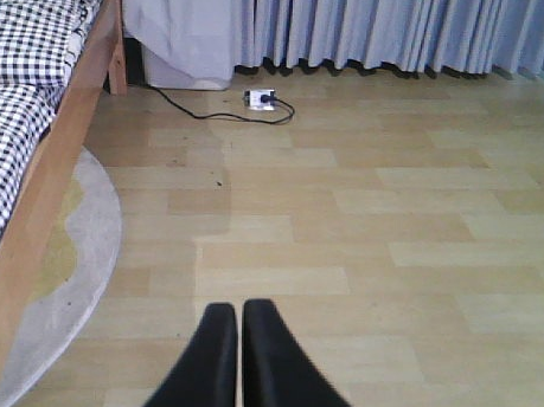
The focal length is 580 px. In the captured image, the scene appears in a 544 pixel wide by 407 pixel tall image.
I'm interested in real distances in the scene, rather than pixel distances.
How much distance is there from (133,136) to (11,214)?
1088mm

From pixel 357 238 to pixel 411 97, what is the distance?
3.251ft

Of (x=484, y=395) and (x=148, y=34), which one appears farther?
(x=148, y=34)

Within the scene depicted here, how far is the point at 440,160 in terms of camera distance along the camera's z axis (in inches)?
78.97

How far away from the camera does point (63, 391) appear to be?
3.778ft

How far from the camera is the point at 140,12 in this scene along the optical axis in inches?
82.37

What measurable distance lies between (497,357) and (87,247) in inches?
39.33

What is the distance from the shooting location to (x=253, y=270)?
1.489 m

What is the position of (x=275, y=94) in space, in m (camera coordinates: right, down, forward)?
(0.015, -0.437, 2.344)

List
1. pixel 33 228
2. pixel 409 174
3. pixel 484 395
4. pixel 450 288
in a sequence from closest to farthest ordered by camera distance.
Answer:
pixel 33 228
pixel 484 395
pixel 450 288
pixel 409 174

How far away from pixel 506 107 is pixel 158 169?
1.417 meters

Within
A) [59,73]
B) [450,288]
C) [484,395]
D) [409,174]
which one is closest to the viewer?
[59,73]

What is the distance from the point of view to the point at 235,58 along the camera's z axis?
2382mm

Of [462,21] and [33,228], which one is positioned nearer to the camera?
[33,228]

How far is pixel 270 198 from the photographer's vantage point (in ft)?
5.763

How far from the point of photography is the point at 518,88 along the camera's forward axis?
2.537m

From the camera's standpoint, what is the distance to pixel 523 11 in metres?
2.419

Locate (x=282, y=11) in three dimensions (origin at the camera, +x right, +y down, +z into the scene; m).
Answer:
(0.042, -0.763, 2.330)

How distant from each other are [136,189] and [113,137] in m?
0.331

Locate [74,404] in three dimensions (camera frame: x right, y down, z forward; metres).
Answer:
(-0.383, 0.389, 1.131)

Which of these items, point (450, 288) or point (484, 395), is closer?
point (484, 395)

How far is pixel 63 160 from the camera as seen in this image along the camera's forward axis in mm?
1276

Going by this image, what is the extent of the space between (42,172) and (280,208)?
764 mm
